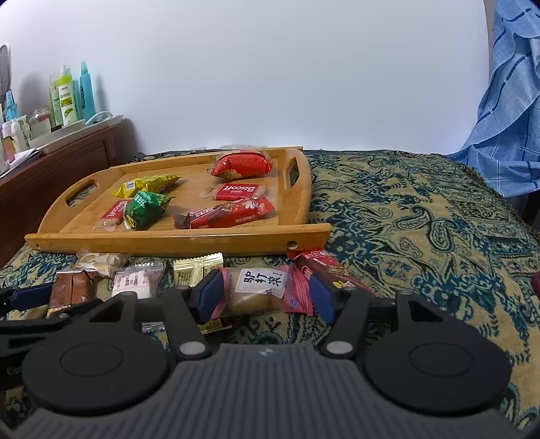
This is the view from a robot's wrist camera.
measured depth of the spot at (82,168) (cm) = 45.8
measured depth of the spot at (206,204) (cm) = 28.1
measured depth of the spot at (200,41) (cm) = 49.0
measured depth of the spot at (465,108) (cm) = 46.1
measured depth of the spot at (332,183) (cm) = 33.2
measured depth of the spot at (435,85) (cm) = 45.6
